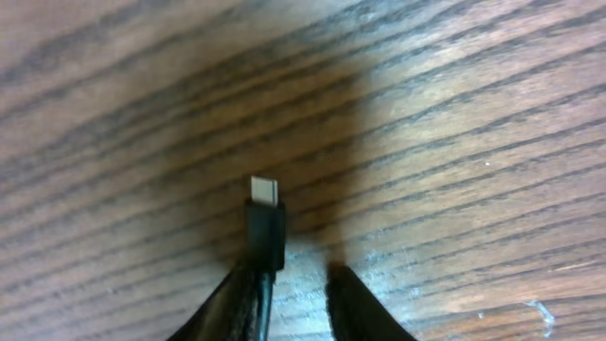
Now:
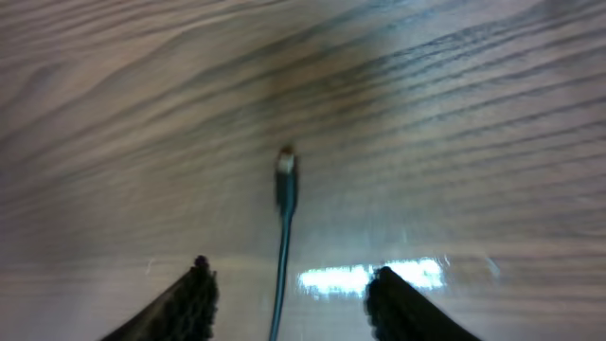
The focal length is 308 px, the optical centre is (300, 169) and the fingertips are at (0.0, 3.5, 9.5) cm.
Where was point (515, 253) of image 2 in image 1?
[573, 290]
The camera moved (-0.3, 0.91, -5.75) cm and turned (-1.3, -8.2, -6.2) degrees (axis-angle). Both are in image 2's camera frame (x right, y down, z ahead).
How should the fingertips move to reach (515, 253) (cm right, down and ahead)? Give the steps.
In image 1: (573, 290)
Lens distortion: small
Corrected for the turn = (573, 290) rotated by (1.3, 8.2, 6.2) degrees = (642, 335)
Parallax in x = 642 − 515 = 127 px
Pixels from centre = 642 − 300 = 342 px
Depth = (focal length × move right − pixels from centre × move ahead) ÷ parallax = (308 × (-0.3) − 342 × (-5.75)) ÷ 127 = (-92.4 − (-1966.5)) ÷ 127 = 1874.1 ÷ 127 = 14.8 cm
Right of the camera ≈ 10.5 cm
Down from the camera ≈ 4.1 cm
From the fingertips = (right, down, depth) − fingertips = (10.5, 4.1, 14.8) − (0.0, 3.5, 9.5) = (10.5, 0.6, 5.3) cm
Would closing now pinch that exact spot? no
